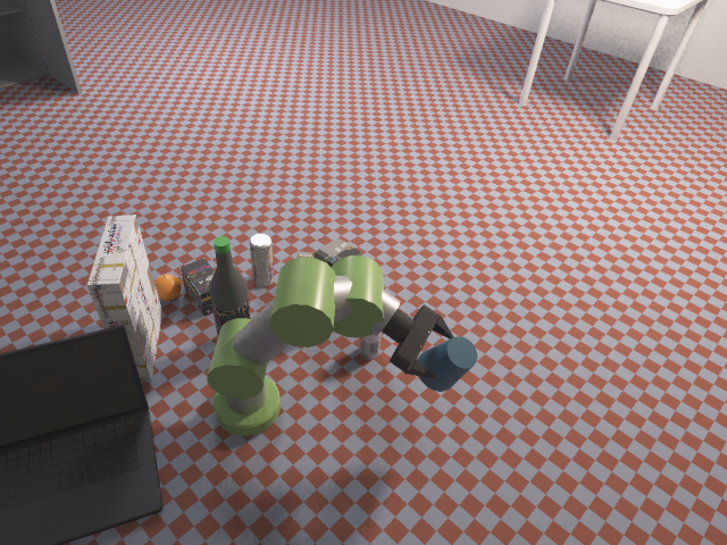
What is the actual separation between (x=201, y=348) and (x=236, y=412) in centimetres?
22.1

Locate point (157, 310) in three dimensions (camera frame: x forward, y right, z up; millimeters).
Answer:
(1205, -473, -87)

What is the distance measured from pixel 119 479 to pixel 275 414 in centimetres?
29.9

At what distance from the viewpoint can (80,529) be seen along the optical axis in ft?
2.859

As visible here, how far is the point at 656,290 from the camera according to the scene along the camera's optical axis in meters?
1.430

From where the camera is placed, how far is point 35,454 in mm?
959

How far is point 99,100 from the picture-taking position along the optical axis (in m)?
2.048

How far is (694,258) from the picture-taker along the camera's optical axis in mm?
1538

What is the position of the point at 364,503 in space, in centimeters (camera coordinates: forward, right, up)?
(95.6, -0.1, -41.0)

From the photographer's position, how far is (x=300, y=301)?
803mm

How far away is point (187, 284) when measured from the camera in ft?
4.166

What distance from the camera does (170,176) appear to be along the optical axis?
168.5 cm

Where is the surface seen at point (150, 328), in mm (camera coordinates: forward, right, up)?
(1128, -458, -121)

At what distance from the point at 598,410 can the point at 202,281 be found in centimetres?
90.5

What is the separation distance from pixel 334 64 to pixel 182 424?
6.163 ft

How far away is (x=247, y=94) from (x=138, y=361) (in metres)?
1.414

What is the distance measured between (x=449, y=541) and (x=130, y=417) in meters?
0.637

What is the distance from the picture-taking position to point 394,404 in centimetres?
111.3
